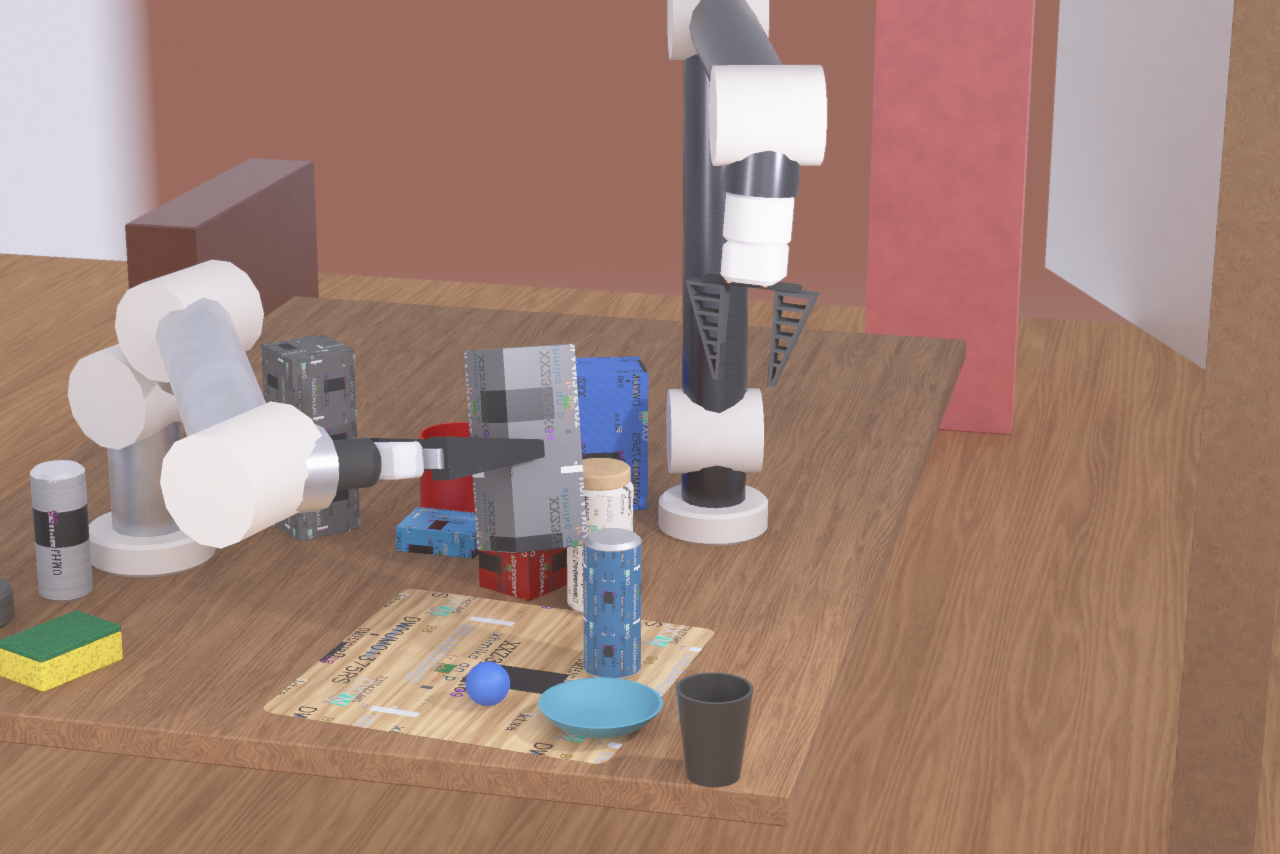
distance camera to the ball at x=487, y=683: 7.2 feet.
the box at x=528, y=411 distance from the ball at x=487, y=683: 0.9 feet.
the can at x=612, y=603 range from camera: 7.4 feet.
